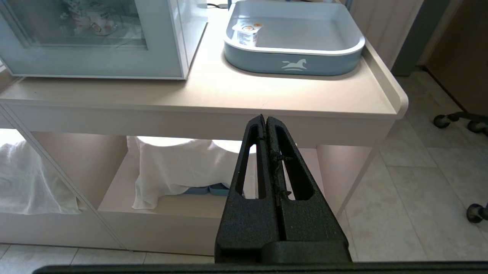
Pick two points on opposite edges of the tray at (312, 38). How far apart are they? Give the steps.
True span ≈ 33.1 cm
Edges: (225, 35), (365, 40)
Span in the image = sqrt((365 - 225)^2 + (40 - 35)^2) = 140 px
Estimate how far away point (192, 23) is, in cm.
56.9
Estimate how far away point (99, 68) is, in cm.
51.4
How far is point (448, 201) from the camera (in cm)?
135.7
